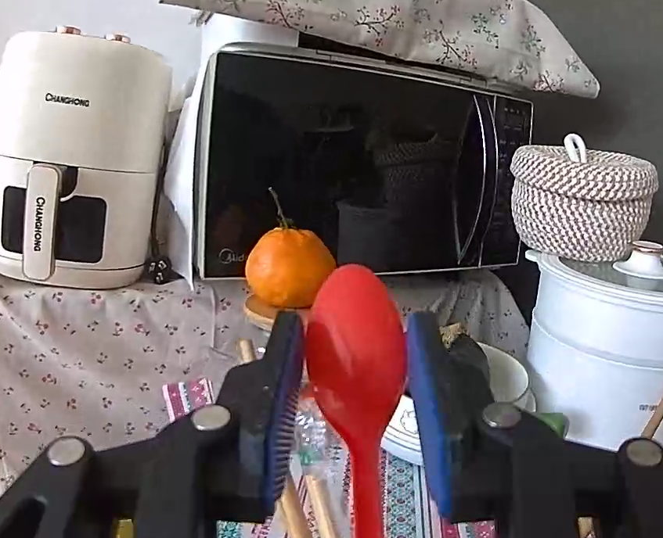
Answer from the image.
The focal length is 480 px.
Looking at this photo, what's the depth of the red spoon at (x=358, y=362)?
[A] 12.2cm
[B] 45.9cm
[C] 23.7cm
A
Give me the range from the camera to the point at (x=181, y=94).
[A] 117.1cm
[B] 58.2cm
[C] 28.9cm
B
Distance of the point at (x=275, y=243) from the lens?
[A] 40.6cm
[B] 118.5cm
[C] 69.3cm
A
